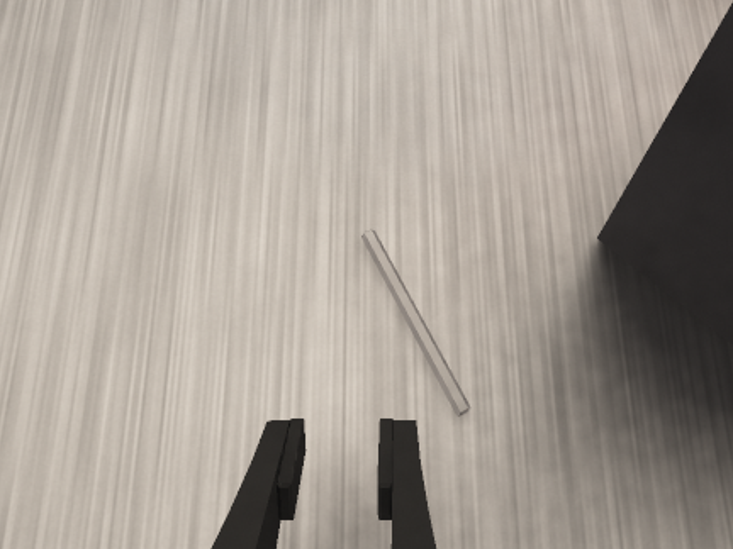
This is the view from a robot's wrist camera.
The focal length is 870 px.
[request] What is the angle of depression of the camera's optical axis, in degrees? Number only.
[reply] 70
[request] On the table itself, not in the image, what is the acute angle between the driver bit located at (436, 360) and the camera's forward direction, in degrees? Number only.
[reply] 23
